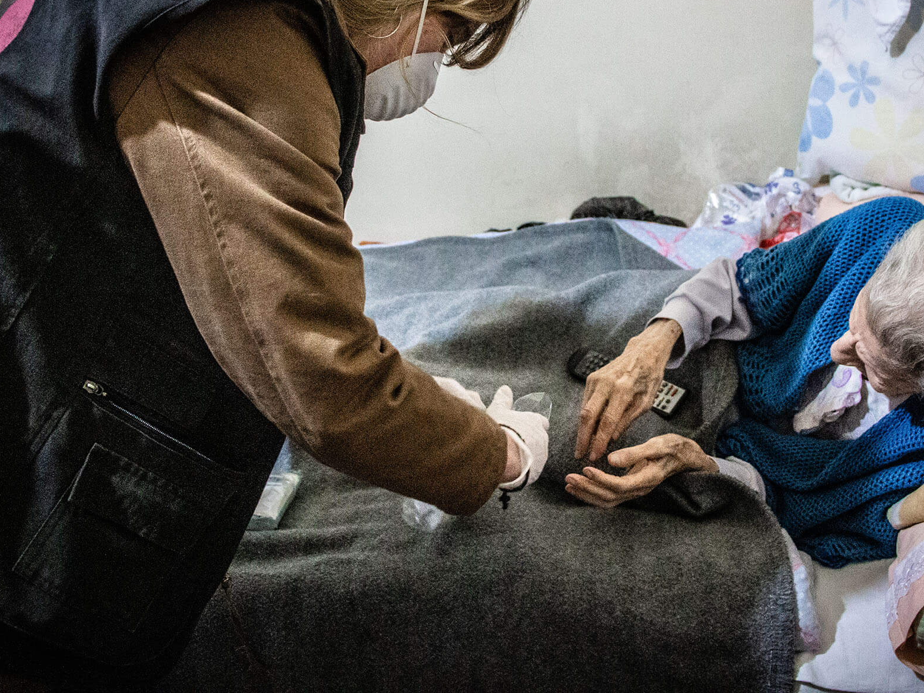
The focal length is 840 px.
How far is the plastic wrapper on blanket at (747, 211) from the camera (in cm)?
217.4
